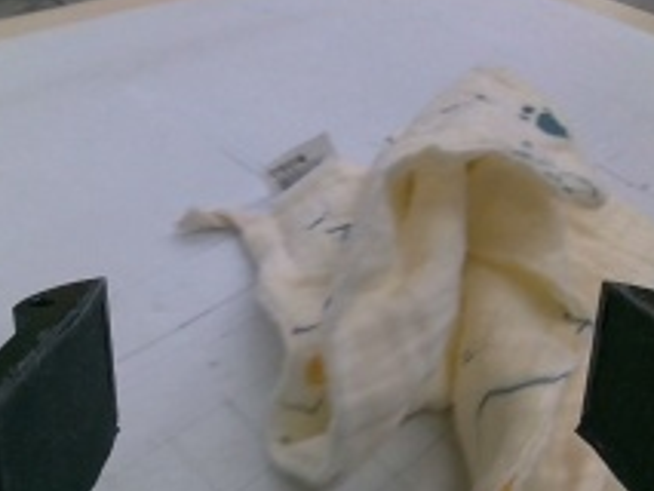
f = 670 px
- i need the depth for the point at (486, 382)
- 16.8 centimetres
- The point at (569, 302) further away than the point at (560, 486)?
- Yes
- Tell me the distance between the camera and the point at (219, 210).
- 25.7 centimetres
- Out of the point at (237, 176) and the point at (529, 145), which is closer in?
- The point at (529, 145)
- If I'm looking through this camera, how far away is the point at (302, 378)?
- 17.4 centimetres
